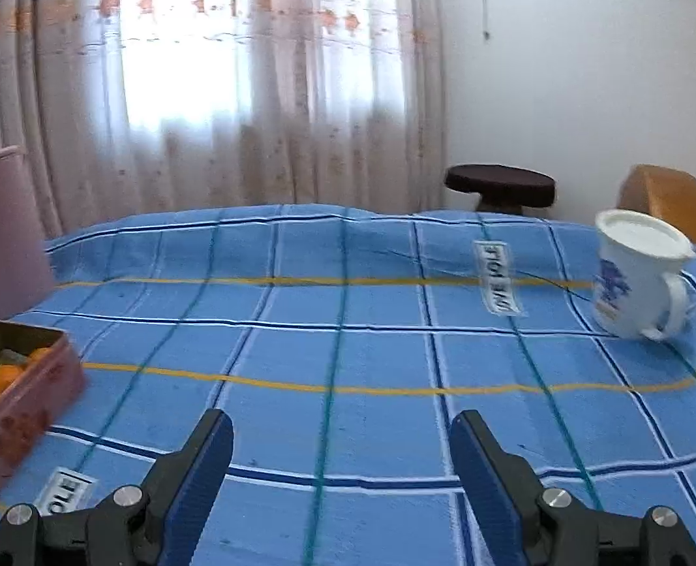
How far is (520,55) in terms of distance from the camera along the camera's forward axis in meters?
1.958

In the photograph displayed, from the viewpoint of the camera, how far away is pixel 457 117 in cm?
232.3

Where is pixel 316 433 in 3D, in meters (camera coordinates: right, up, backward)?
(-0.019, -0.091, -0.230)

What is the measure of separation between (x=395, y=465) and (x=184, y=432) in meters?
0.134

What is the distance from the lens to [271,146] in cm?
140.9

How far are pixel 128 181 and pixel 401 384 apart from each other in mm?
1081

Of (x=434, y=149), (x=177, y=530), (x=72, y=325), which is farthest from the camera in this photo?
(x=434, y=149)

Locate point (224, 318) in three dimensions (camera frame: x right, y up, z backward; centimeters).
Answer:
(-11.4, -3.2, -35.8)

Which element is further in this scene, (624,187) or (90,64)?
(624,187)

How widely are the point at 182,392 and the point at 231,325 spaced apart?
0.093 meters

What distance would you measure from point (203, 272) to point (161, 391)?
195 millimetres

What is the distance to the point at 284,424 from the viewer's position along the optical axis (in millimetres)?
237

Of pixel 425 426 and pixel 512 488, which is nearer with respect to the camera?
pixel 512 488

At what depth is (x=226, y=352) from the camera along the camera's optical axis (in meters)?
0.310

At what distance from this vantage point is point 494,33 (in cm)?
198.6

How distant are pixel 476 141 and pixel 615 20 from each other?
1238 millimetres

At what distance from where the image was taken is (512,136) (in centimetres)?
218.3

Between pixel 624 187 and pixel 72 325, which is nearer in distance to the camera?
pixel 72 325

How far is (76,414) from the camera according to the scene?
23.6 cm

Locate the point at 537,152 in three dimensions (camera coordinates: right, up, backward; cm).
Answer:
(113.8, 79.9, -213.1)

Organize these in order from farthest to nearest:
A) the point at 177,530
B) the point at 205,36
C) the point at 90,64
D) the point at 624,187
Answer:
the point at 624,187, the point at 205,36, the point at 90,64, the point at 177,530

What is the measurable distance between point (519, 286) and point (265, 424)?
27.9 centimetres

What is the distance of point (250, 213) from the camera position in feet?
1.528
